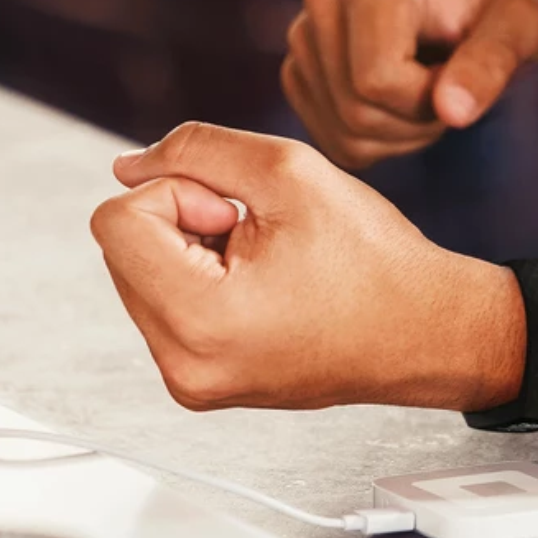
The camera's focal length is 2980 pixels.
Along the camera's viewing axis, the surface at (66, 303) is 118.4 cm out.
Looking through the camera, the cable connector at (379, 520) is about 94.5 cm away.
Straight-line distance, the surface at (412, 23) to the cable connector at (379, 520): 31.9 cm.
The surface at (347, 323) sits 93.8 cm from the camera.
